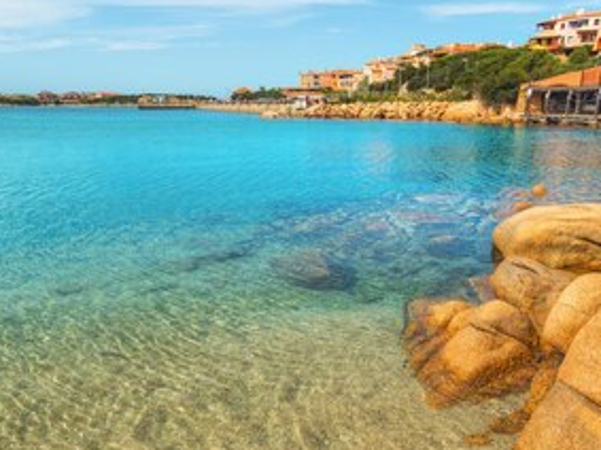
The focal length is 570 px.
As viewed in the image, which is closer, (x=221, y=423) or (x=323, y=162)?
(x=221, y=423)

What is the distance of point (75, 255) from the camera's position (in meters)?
22.4

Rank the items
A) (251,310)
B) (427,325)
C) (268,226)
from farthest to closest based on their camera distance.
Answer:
(268,226), (251,310), (427,325)

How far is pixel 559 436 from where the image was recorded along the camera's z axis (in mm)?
7297

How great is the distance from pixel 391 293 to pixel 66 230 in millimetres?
16622

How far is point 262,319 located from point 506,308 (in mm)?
6498

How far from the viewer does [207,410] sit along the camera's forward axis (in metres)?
10.5

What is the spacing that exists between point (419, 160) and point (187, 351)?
4346cm

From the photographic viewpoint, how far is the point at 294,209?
31.7 metres

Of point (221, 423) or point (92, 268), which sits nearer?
point (221, 423)

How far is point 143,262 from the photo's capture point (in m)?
21.2

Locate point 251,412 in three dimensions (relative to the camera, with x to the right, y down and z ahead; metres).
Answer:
(-0.88, 3.49, 10.28)

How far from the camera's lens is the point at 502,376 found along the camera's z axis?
10499mm

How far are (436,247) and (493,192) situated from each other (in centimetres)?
1418

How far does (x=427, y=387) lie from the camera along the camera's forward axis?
10.6 metres

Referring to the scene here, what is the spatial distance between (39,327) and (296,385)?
24.9 ft

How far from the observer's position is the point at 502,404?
9752 millimetres

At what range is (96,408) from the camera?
10.9m

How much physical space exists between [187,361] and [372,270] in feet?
27.3

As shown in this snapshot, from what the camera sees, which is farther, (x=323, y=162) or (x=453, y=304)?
(x=323, y=162)

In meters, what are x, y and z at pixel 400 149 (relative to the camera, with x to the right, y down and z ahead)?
(11.39, -8.11, 63.81)

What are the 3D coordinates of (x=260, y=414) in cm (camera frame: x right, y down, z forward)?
(-72, 351, 1019)

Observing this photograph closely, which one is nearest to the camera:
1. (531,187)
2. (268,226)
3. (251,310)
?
(251,310)
